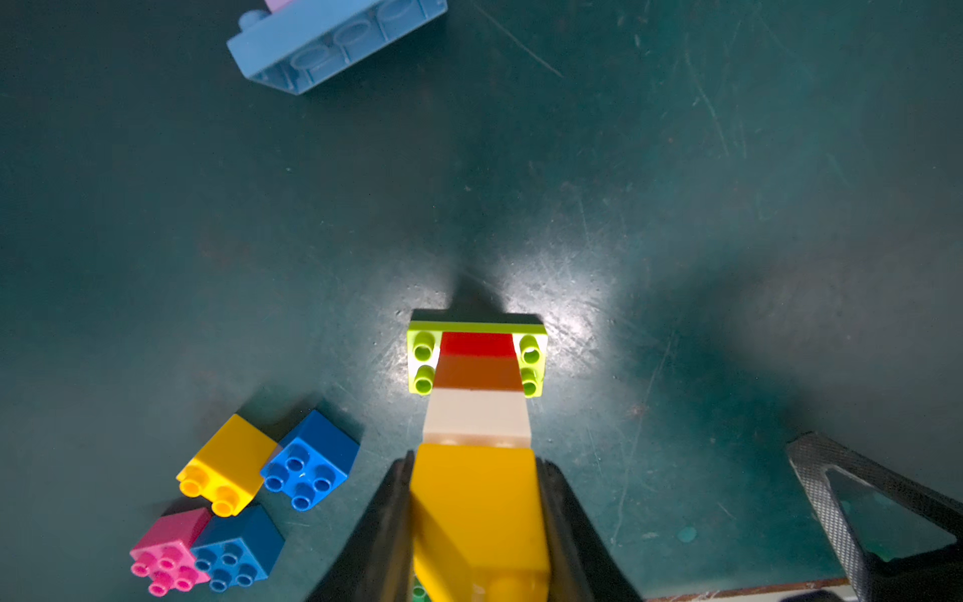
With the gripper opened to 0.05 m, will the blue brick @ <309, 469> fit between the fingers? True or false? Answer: True
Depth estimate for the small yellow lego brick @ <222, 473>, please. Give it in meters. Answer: 0.155 m
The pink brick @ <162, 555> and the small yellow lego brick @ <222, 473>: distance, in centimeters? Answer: 7.9 cm
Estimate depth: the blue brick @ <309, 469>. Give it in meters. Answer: 0.163 m
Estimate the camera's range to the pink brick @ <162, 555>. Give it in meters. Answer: 0.180 m
